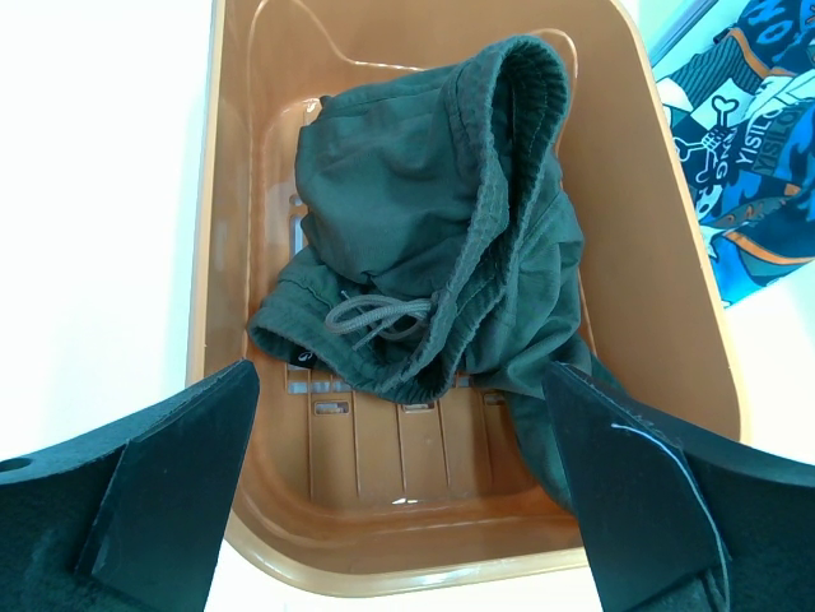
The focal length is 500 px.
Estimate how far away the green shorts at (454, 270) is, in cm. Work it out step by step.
Actual size ≈ 22.1 cm
Opposite edges: (401, 404), (545, 44)
Apparent size = √((545 - 401)² + (404 - 44)²) = 388 px
Depth = focal length · actual size / apparent size = 500 · 22.1 / 388 = 28.5 cm
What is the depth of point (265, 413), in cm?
34.0
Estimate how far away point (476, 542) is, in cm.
24.9
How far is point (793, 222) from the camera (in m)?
0.345
